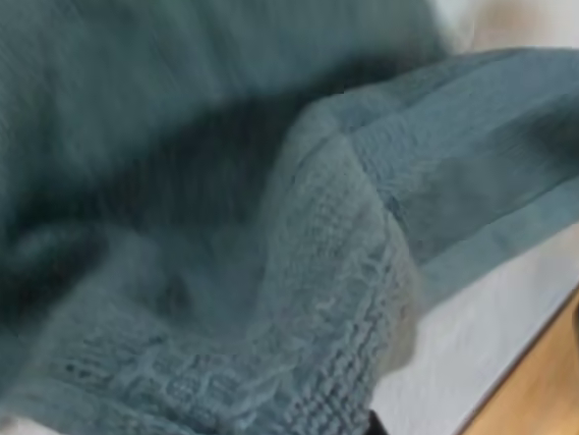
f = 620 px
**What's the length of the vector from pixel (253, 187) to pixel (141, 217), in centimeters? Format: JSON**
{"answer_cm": 3.0}

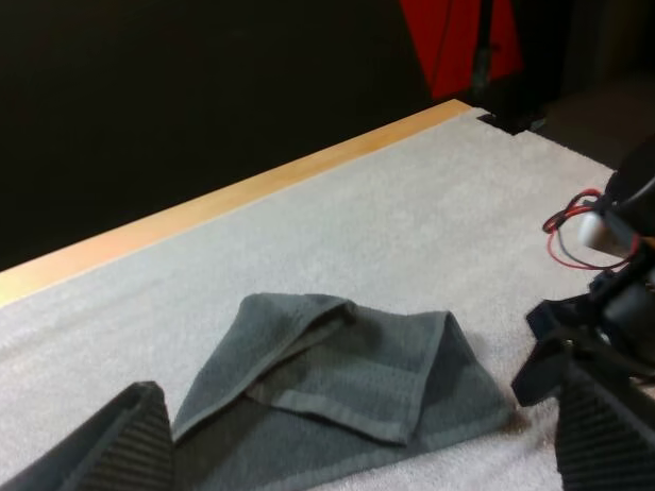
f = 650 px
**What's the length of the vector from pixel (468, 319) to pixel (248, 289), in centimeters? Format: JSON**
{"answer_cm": 20.6}

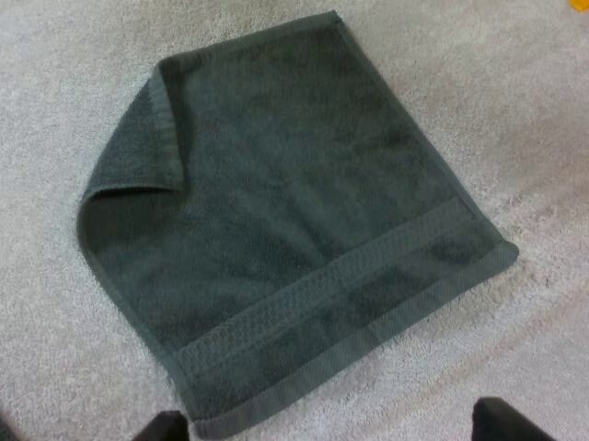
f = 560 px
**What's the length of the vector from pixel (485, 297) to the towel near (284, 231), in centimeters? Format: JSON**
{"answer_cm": 15.2}

